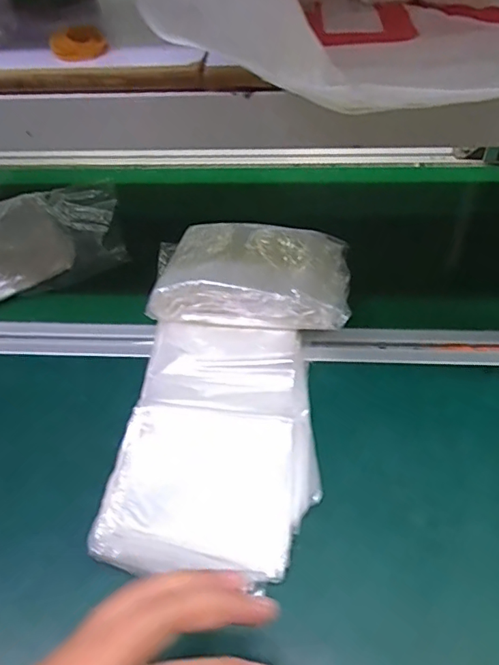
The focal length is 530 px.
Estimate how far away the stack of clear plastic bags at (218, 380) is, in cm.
43.2
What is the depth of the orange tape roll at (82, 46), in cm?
34.3
